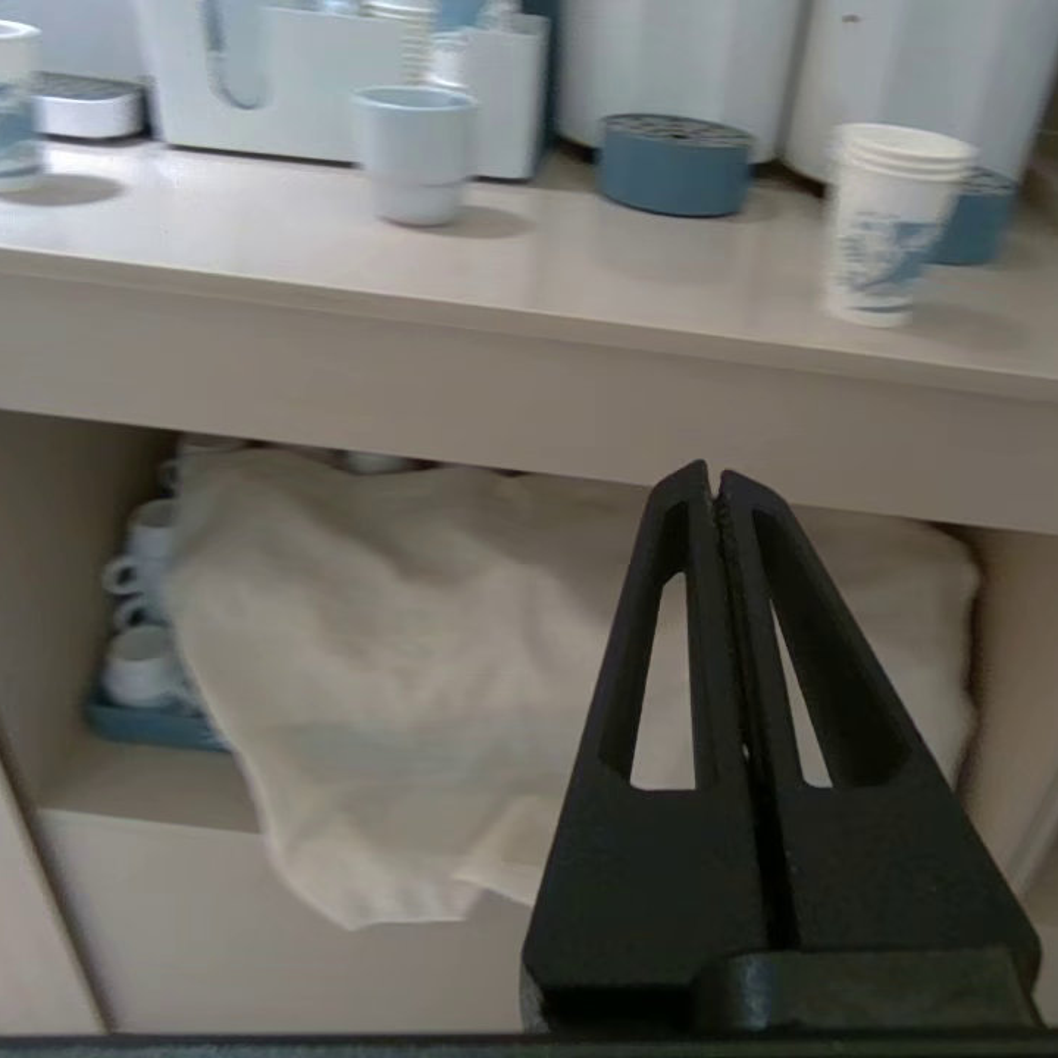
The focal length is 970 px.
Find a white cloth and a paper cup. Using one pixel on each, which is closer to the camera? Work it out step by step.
White cloth: at (391, 600), depth ~ 81.6 cm
Paper cup: at (901, 166), depth ~ 50.7 cm
Comparison: 50.7 < 81.6
Closer to the camera: paper cup
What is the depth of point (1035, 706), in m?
0.747
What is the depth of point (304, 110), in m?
0.707
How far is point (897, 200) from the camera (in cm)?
51.6
